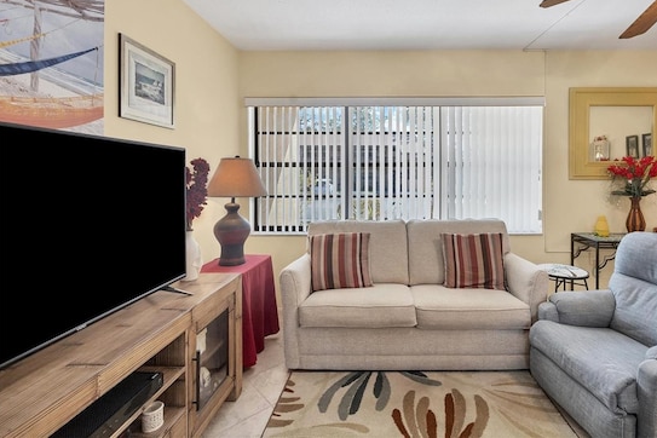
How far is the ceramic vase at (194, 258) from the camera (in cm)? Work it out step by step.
Endpoints: (192, 230), (190, 281)
Physical size ≈ 27.6 cm
Apparent size = sqrt((192 - 190)^2 + (281 - 230)^2) = 51 px
Focal length ≈ 370 px
Depth = focal length * physical size / apparent size = 370 * 27.6 / 51 = 200.2 cm
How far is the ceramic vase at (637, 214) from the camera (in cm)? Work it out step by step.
Endpoints: (633, 196), (636, 231)
Physical size ≈ 32.8 cm
Apparent size = sqrt((636 - 633)^2 + (231 - 196)^2) = 35 px
Depth = focal length * physical size / apparent size = 370 * 32.8 / 35 = 346.7 cm
